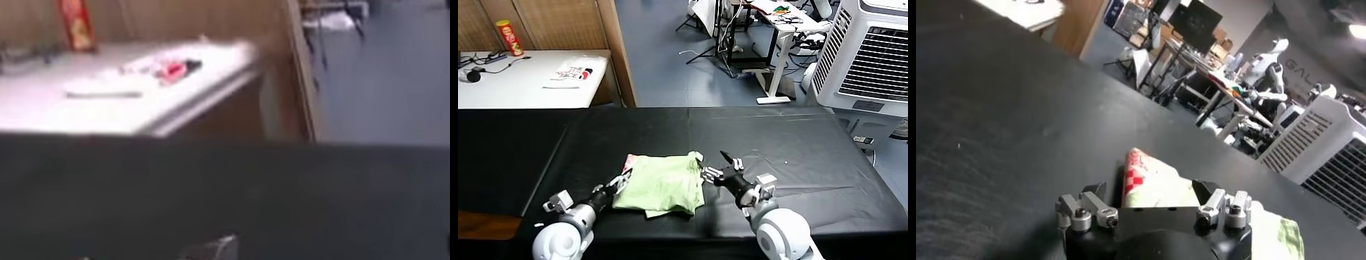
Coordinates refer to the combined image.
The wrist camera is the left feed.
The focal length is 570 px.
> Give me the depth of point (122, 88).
106.2 centimeters
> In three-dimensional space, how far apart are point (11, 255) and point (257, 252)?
24.9 centimeters
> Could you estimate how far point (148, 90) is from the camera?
104.0 centimeters
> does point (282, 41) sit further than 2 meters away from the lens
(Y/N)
N
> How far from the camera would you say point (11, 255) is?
58.2 centimeters
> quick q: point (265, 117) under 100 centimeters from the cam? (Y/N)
N
